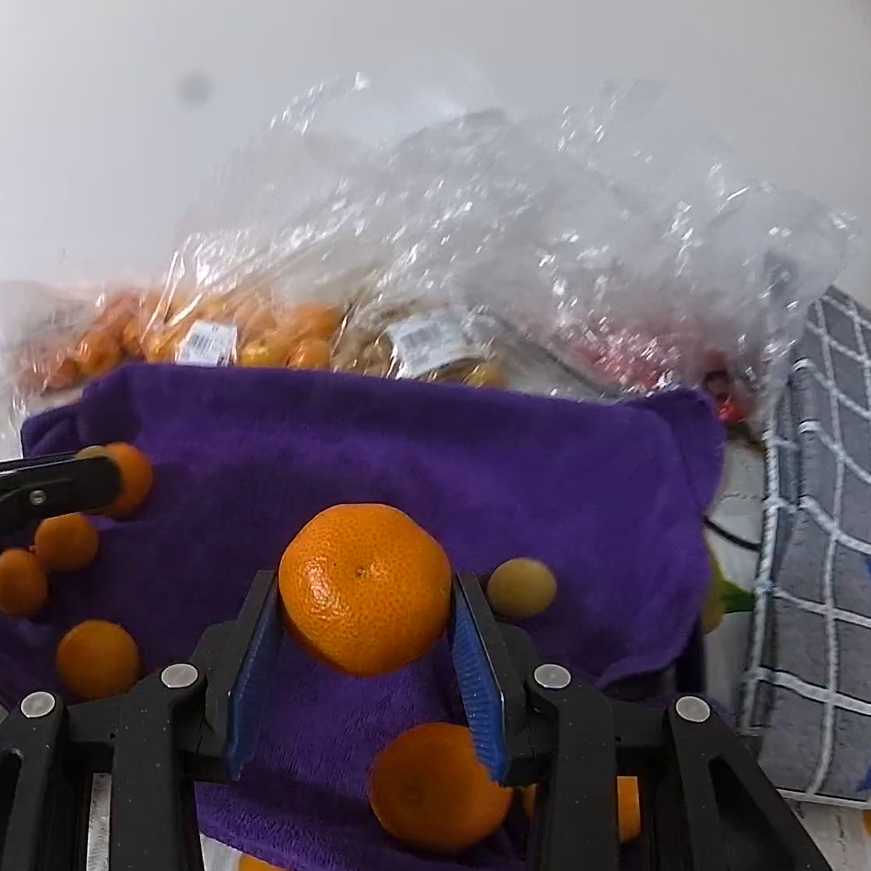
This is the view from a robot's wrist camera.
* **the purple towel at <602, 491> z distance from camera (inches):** 8.0
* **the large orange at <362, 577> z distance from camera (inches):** 4.0
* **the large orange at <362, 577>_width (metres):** 0.040
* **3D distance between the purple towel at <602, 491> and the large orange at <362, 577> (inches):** 5.9
